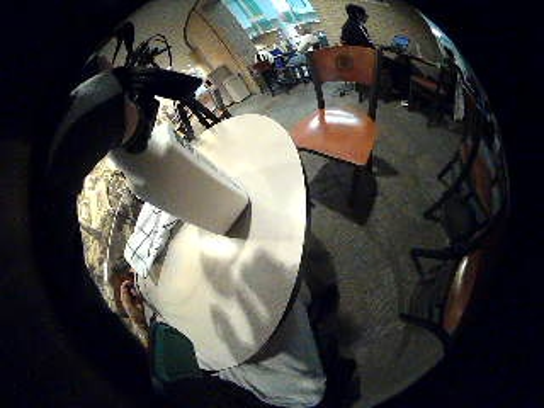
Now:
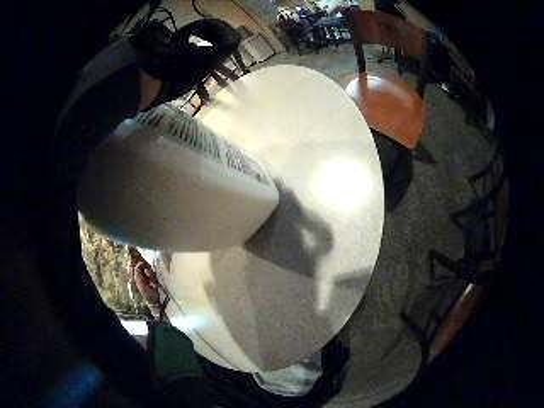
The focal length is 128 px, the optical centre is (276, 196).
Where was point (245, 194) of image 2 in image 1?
[227, 187]
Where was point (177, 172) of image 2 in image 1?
[201, 169]
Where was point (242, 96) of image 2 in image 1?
[220, 137]
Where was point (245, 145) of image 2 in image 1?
[226, 172]
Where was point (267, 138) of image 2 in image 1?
[240, 166]
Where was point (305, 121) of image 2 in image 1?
[263, 154]
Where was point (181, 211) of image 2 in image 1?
[197, 188]
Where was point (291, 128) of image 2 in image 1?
[255, 159]
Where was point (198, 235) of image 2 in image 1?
[199, 209]
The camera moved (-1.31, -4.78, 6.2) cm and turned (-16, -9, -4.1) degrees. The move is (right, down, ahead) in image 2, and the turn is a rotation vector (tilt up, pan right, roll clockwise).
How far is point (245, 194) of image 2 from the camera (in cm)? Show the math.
Same point in image 1: (227, 187)
Lens distortion: small
Corrected for the turn = (227, 187) rotated by (16, 9, 4.1) degrees = (249, 148)
Disparity in y = 148 - 194 = -46 px
Pixels from centre = 148 - 196 = -48 px
Depth = (focal length × move down - pixels from centre × move ahead) / disparity = (128 × (-4.78) - (-48) × 6.2) / (-46) = (-611.84 - (-297.6)) / (-46) = -314.24 / (-46) = 6.8 cm
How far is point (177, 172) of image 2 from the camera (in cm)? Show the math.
Same point in image 1: (201, 169)
Lens distortion: too large to triangulate
Depth ≈ 3.7 cm
